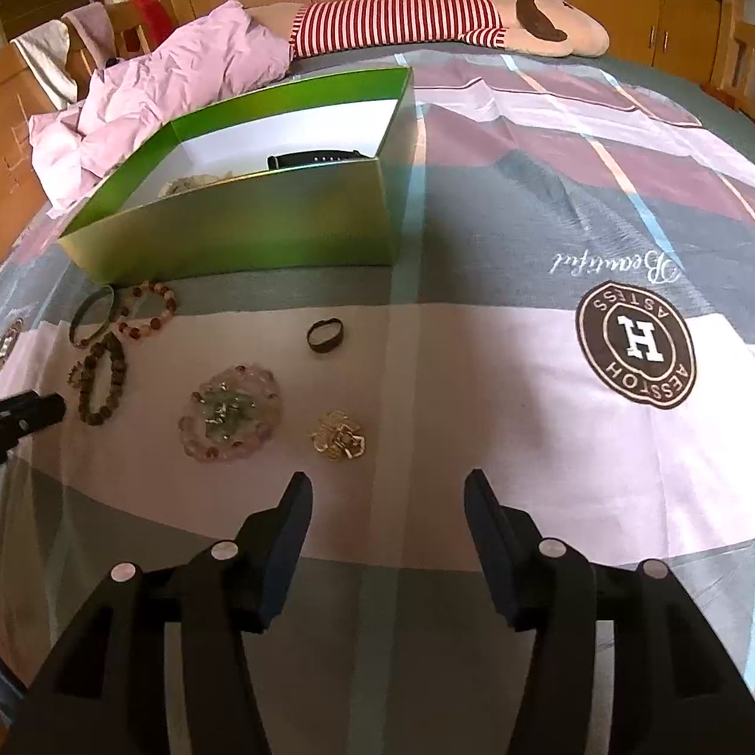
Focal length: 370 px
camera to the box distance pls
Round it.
around 19 centimetres
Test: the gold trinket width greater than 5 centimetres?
no
